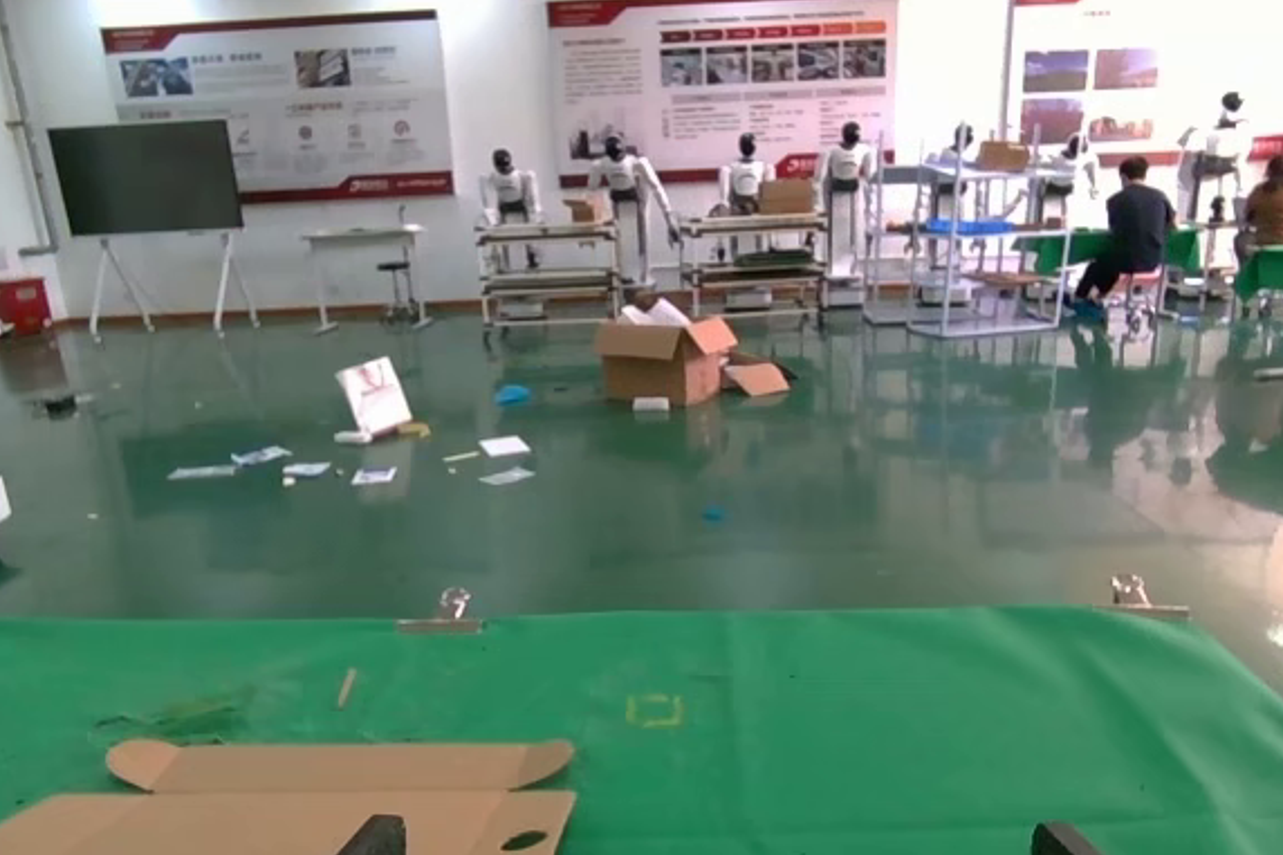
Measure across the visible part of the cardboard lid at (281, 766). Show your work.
Physical size ≈ 29.8 cm
Endpoints: (108, 766), (561, 768)
Size in pixels = sqrt((561 - 108)^2 + (768 - 766)^2) = 453 px
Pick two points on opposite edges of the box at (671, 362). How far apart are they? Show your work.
Physical size ≈ 58.8 cm
Endpoints: (602, 362), (718, 362)
Size in pixels = 718 - 602 = 116 px
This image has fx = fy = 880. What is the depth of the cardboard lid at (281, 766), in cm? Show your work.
Distance from the camera = focal length * physical size / size in pixels = 880 * 29.8 / 453 = 57.9 cm
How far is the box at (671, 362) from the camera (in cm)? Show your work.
Distance from the camera = focal length * physical size / size in pixels = 880 * 58.8 / 116 = 446.1 cm
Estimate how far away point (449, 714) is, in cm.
63.1
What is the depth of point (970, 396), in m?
4.79
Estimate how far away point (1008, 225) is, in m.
6.22
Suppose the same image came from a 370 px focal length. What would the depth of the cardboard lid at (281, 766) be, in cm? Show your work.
Distance from the camera = focal length * physical size / size in pixels = 370 * 29.8 / 453 = 24.3 cm
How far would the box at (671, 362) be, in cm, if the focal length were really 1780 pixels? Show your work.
Distance from the camera = focal length * physical size / size in pixels = 1780 * 58.8 / 116 = 902.3 cm
